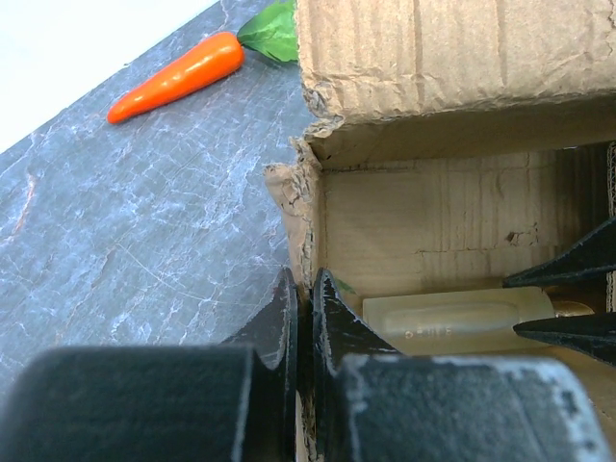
[request] Give the position of the carrot in the camera frame (x right, y up, z backward), in inches.
[reply] [-4.4, 7.9, -16.9]
